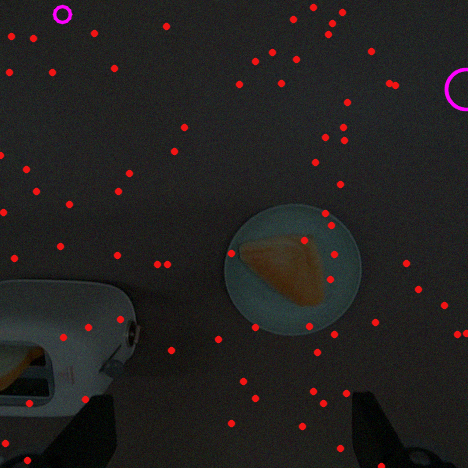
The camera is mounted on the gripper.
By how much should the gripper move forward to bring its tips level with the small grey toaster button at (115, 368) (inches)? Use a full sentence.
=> Looking down the gripper's axis, the fingertips are behind the small grey toaster button at (115, 368) by 12.8 inches.
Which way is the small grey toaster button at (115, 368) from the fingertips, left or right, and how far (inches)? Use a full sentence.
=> The off-center distance of the small grey toaster button at (115, 368) from the gripper centerline is 6.8 inches left.
